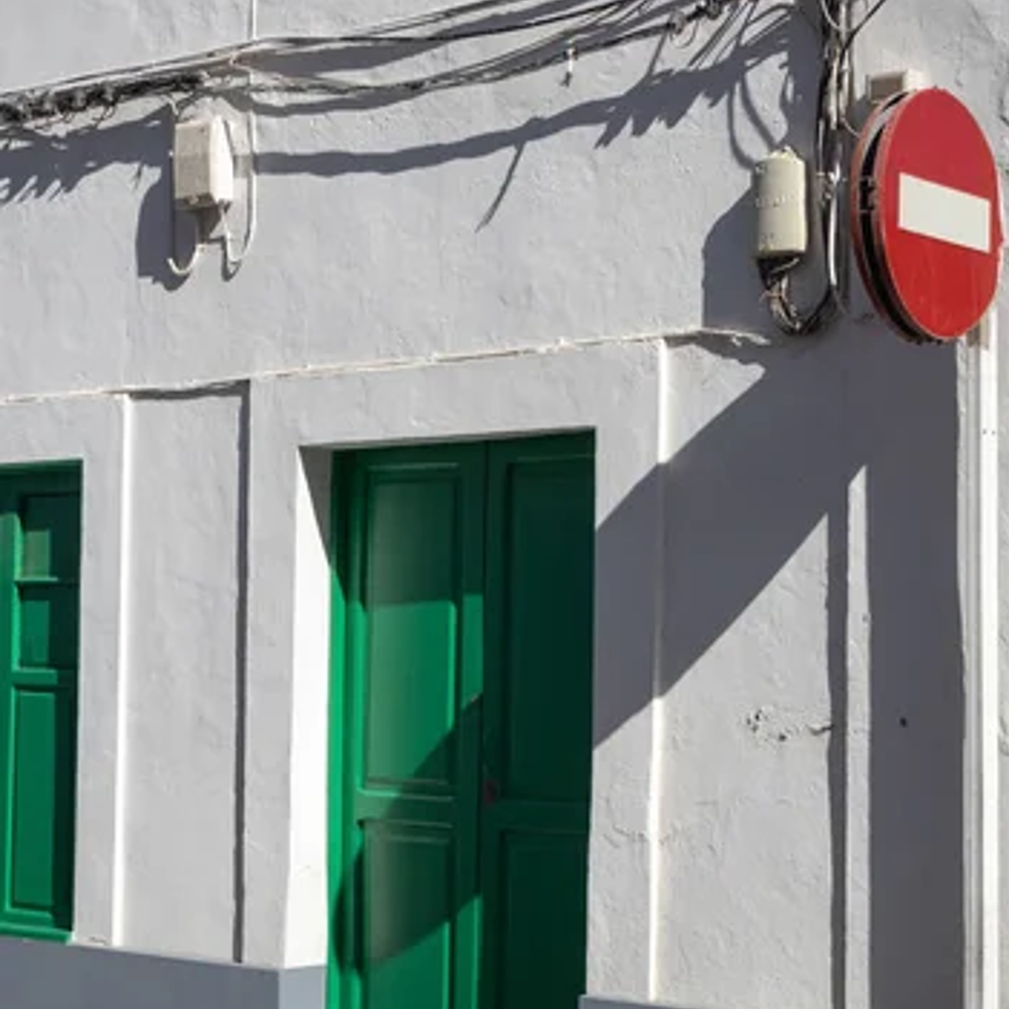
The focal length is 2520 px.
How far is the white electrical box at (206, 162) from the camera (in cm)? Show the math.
Edges: (202, 117), (202, 209)
Physical size ≈ 31.1 cm
Size in the image = 209 − 117 = 92 px
Depth = focal length × physical size ÷ size in the image = 2520 × 31.1 ÷ 92 = 851.9 cm
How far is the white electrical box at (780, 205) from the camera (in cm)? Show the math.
Edges: (780, 150), (782, 261)
Physical size ≈ 30.8 cm
Size in the image = √((782 − 780)² + (261 − 150)²) = 111 px
Depth = focal length × physical size ÷ size in the image = 2520 × 30.8 ÷ 111 = 699.2 cm
